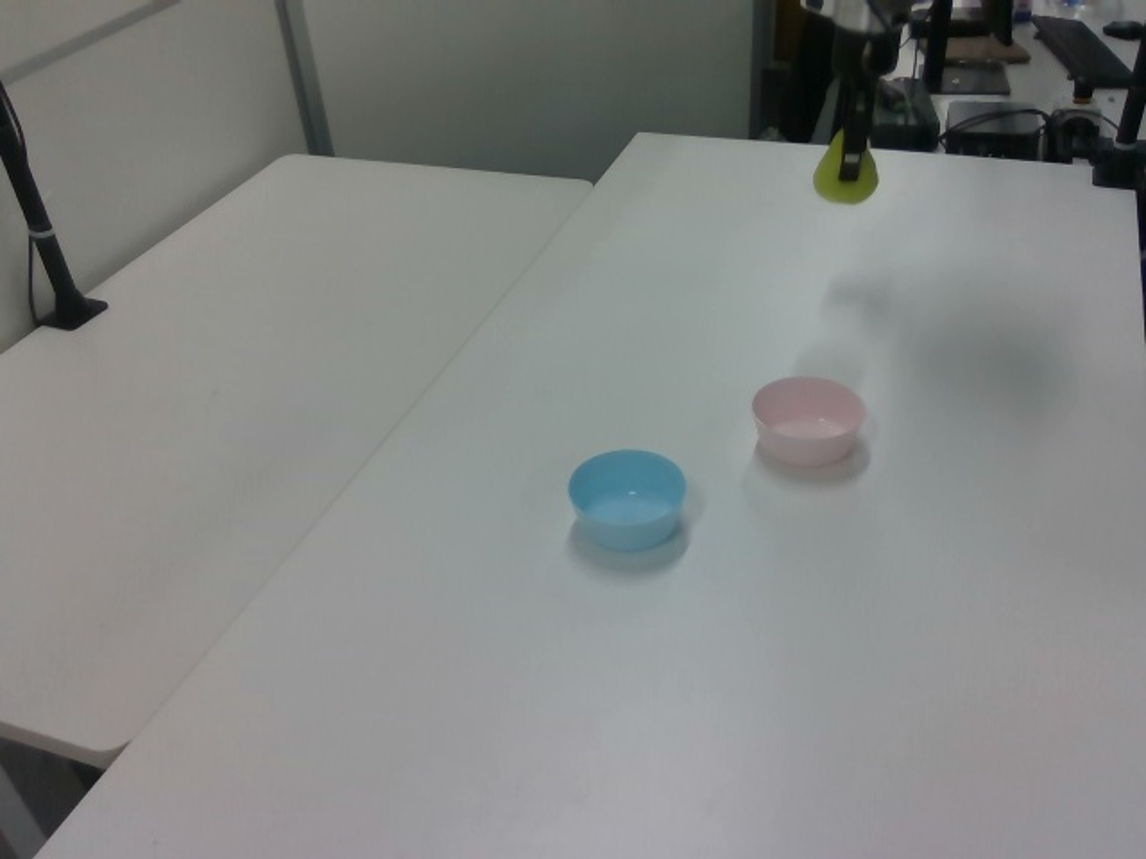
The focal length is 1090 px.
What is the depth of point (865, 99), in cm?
126.4
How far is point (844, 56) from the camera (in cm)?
125.1
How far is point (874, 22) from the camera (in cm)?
120.9
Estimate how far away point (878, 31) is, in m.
1.215
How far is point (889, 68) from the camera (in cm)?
125.5
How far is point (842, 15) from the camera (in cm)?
122.3
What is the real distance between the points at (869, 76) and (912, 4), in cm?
17.1
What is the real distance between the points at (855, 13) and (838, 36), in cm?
4.3
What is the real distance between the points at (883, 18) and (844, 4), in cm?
4.6
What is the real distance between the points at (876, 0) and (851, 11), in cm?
12.4
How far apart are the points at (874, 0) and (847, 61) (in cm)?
15.6
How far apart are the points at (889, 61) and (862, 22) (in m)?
0.064
